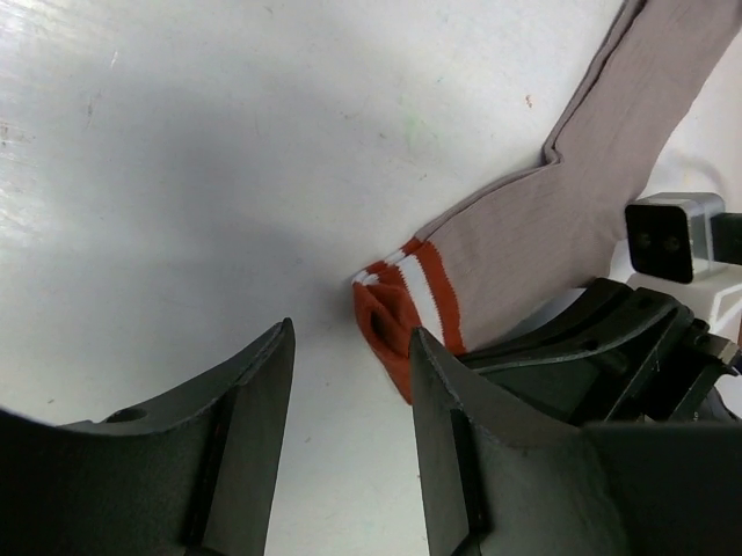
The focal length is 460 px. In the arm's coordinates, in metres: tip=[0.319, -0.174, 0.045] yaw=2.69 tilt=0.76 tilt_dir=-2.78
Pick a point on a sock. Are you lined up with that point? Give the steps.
Sock: at (539, 232)
Going straight down, the gripper lands at: (306, 299)
Offset right in the picture: about 0.130 m
Offset up in the picture: about 0.012 m
Picture right, in the arm's axes = (cos(yaw), sin(yaw)) = (cos(2.69), sin(2.69)) = (-0.900, 0.436)
Picture up, in the arm's axes = (-sin(yaw), cos(yaw)) = (-0.436, -0.900)
Move = offset right * picture right + offset up * picture up = 0.130 * (-0.900, 0.436) + 0.012 * (-0.436, -0.900) = (-0.122, 0.046) m
Target = tip + move = (0.319, -0.174) + (-0.122, 0.046) = (0.197, -0.128) m
Length of the move = sqrt((-0.122)^2 + 0.046^2) = 0.130 m
Lined up (within 0.02 m)? 0.130 >= 0.02, so no
